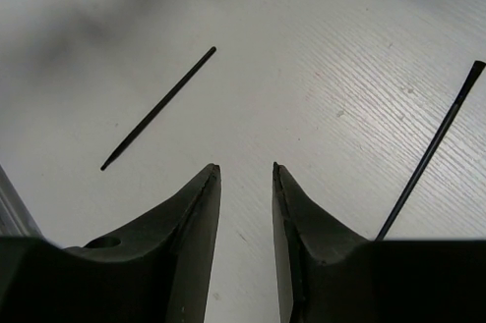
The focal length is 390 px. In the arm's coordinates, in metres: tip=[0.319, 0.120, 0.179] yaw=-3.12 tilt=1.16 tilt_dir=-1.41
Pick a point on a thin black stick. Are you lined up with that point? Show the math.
Thin black stick: at (479, 66)
Spot straight below the gripper: (319, 201)
Gap right in the image ≈ 0.124 m
Gap up in the image ≈ 0.097 m
Image right, in the arm's axes = (cos(yaw), sin(yaw)) = (cos(-3.12), sin(-3.12)) = (-1.000, -0.022)
Image up, in the arm's axes = (-sin(yaw), cos(yaw)) = (0.022, -1.000)
Move = gap right × image right + gap up × image up = 0.124 × (-1.000, -0.022) + 0.097 × (0.022, -1.000) = (-0.122, -0.100) m
Target = tip + move = (0.319, 0.120) + (-0.122, -0.100) = (0.197, 0.020) m
Length of the move = √((-0.122)² + (-0.100)²) = 0.158 m
Lined up (within 0.02 m)? 0.158 ≥ 0.02, so no
